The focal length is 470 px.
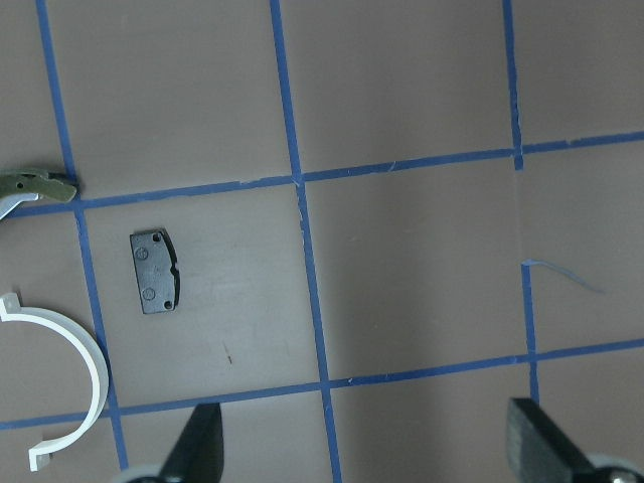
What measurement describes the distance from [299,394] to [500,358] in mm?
236

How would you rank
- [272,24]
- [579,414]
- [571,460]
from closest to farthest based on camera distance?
1. [571,460]
2. [272,24]
3. [579,414]

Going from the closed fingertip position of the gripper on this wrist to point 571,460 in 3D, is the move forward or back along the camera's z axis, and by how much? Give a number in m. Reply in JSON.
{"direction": "back", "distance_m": 0.050}

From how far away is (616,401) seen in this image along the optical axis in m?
0.551

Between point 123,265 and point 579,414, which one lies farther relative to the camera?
point 579,414

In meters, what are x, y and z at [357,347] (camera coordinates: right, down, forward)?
(0.038, 0.119, 0.532)

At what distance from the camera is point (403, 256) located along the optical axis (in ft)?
1.708

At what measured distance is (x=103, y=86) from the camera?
19.22 inches

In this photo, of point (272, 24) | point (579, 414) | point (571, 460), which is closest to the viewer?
point (571, 460)

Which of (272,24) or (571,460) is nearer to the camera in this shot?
(571,460)

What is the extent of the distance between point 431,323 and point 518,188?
0.586ft

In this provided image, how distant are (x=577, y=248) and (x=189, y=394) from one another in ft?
1.541

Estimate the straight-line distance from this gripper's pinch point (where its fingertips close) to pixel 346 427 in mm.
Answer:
414

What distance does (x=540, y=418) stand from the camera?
0.129 meters

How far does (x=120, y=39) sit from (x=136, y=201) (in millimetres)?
168

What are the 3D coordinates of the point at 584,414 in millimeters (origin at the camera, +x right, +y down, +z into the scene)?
(307, 202, 551)

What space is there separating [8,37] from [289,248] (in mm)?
363

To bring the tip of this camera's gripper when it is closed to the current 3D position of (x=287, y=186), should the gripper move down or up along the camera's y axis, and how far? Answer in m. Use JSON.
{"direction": "up", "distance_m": 0.119}

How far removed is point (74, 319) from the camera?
0.517m

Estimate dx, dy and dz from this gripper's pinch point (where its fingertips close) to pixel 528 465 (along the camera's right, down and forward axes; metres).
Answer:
(0.044, 0.004, -0.031)

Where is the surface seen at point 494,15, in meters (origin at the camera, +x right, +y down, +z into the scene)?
(0.180, -0.241, 0.493)

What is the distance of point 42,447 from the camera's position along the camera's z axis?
515 mm

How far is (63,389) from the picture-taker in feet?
1.726

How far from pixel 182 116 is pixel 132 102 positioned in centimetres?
5.4

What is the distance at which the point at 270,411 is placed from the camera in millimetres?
538

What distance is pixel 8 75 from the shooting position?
0.484m
